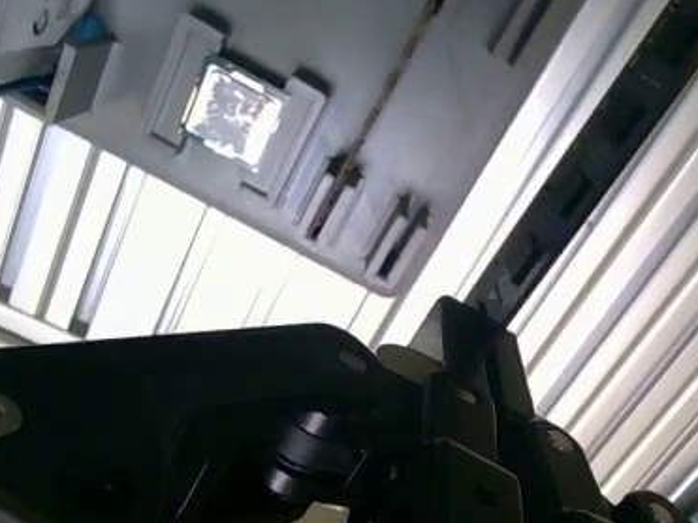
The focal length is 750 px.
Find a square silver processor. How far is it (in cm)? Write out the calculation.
Location: (236, 110)
Edges: (194, 94), (273, 133)
Size in the image = sqrt((273 - 194)^2 + (133 - 94)^2) = 88 px
Physical size ≈ 3.6 cm
Depth = focal length * physical size / size in the image = 750 * 3.6 / 88 = 30.7 cm
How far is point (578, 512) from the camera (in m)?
0.098
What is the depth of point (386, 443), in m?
0.110
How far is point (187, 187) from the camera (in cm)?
33.9
